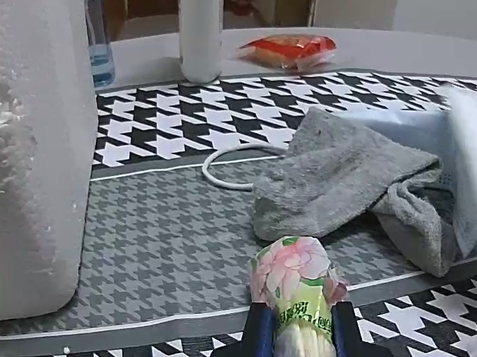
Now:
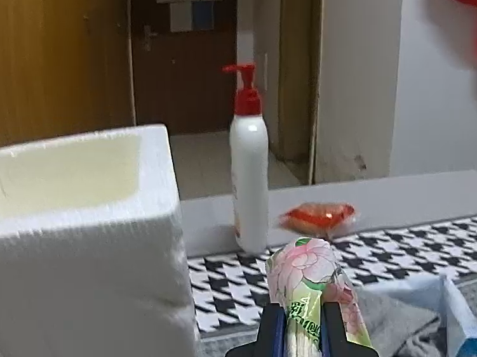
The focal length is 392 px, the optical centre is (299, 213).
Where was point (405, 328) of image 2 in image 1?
[387, 170]
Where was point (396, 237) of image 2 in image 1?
[386, 81]
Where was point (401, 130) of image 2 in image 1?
[404, 10]
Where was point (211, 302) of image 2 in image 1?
[128, 133]
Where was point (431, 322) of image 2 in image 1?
[427, 168]
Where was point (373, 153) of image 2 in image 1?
hidden
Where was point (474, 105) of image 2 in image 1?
out of view
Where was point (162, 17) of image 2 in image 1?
out of view
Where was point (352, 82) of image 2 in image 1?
out of view
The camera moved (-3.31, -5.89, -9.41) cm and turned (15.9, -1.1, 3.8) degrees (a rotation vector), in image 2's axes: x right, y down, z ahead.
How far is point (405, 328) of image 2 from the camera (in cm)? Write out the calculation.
Same point in image 1: (387, 170)
Lens distortion: too large to triangulate
Depth by eye ≈ 28.3 cm
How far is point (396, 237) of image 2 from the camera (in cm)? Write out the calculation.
Same point in image 1: (386, 81)
Lens distortion: too large to triangulate
Depth by eye ≈ 46.7 cm
